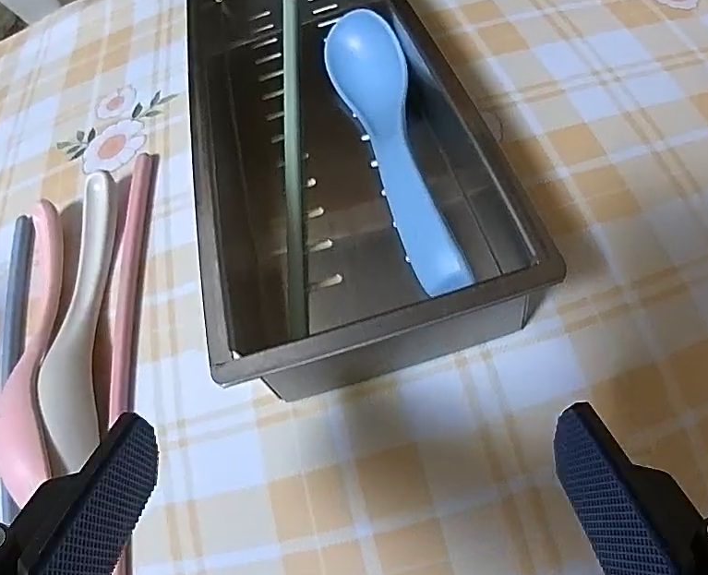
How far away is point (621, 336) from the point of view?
17.1 cm

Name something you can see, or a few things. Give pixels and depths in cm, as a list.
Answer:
- cream spoon [79,316]: 21.0 cm
- green chopstick [294,159]: 23.0 cm
- blue spoon [389,122]: 21.0 cm
- steel tray [509,177]: 15.9 cm

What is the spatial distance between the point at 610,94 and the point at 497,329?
0.129 meters

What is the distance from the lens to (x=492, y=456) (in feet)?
0.530

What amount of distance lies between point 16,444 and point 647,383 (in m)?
0.213

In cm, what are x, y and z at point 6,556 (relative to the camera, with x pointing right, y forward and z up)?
(-5.0, 6.4, -3.9)

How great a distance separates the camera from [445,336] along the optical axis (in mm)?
165

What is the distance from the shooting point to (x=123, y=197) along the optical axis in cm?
25.0

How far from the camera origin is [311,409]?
0.181 m

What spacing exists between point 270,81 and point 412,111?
79 millimetres

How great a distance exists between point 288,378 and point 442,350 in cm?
4.8

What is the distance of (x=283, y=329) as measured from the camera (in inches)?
7.68

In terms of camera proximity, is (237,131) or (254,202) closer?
(254,202)

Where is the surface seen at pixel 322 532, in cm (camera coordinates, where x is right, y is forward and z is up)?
(-0.9, 16.0, -7.3)

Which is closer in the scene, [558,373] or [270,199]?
[558,373]

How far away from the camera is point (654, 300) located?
17.4cm

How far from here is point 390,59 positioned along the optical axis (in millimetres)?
223

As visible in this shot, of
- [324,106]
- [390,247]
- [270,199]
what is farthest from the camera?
[324,106]
